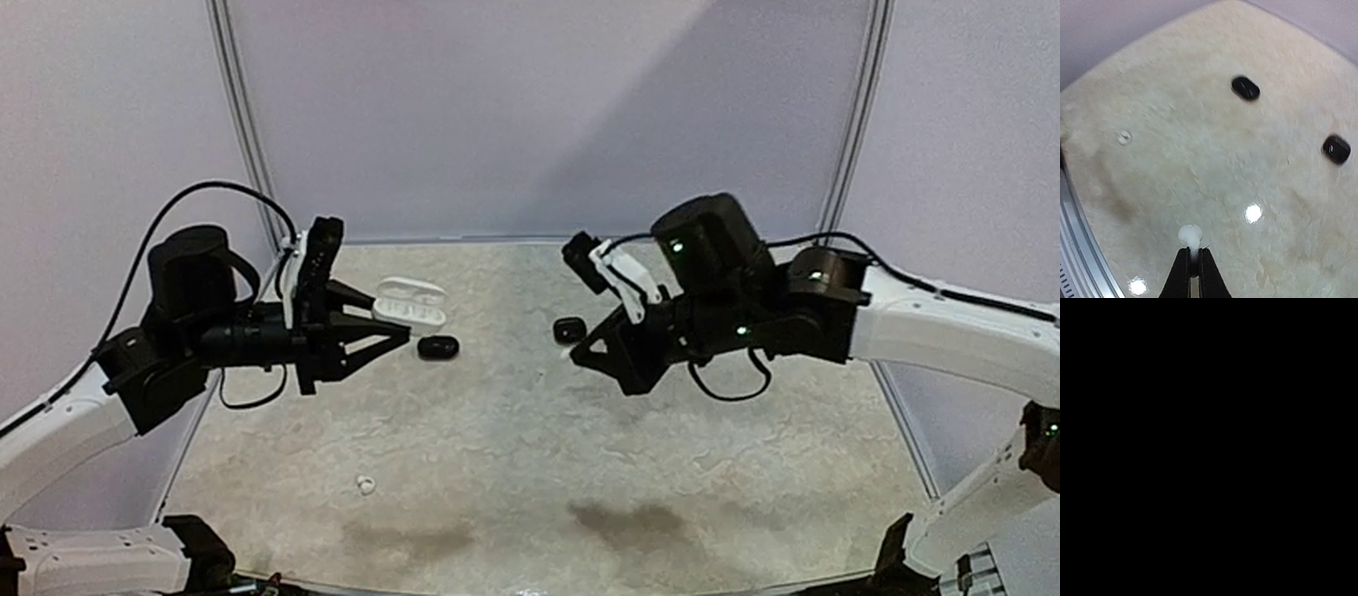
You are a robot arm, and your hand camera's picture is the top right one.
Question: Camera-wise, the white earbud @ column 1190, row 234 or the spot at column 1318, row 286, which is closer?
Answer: The white earbud @ column 1190, row 234

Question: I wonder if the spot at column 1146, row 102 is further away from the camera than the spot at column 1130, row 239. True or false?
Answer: True

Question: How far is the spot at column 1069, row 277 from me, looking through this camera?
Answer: 28.2 cm

